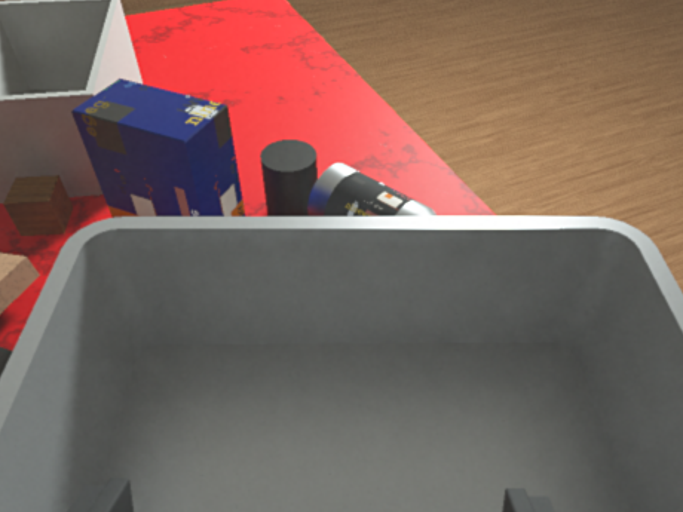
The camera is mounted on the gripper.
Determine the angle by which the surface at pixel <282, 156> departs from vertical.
90°
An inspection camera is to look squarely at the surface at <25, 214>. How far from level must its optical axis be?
0°
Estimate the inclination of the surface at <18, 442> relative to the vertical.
0°
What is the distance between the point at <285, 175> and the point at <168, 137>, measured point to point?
0.098 metres
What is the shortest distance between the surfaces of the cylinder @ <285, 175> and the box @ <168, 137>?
0.030 metres
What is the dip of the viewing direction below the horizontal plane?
43°
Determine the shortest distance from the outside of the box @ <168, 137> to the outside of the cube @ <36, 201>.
0.057 metres
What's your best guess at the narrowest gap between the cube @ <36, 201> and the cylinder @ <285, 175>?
0.145 metres
